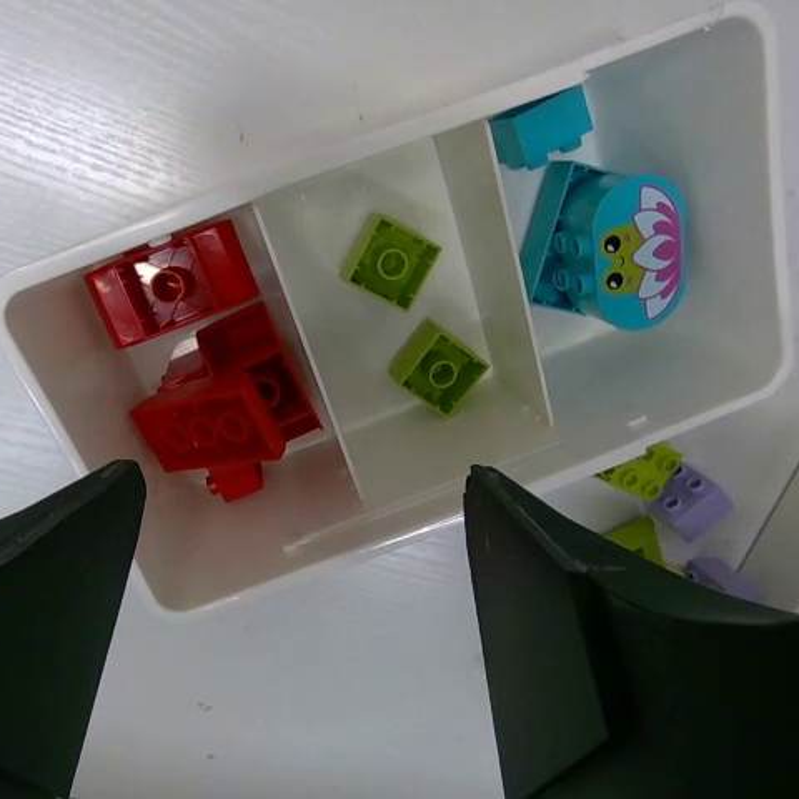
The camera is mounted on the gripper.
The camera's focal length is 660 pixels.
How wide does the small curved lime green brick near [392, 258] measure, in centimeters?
The small curved lime green brick near [392, 258]: about 3.5 cm.

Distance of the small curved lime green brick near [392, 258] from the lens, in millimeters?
About 286 mm from the camera.

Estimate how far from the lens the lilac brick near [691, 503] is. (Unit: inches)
Somewhere near 13.8 in.

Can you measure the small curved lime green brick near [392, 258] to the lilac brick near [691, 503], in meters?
0.215 m or so.

